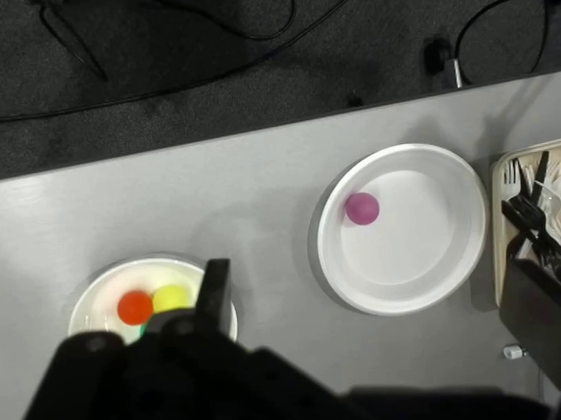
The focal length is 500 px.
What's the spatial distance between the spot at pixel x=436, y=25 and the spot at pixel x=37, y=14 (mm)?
Approximately 986 millimetres.

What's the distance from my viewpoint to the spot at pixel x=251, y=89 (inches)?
50.8 inches or so.

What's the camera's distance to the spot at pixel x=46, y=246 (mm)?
554 millimetres.

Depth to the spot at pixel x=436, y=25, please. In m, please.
About 1.347 metres from the camera.

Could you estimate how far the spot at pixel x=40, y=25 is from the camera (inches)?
Approximately 44.8 inches.

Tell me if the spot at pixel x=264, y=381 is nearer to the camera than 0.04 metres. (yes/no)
no

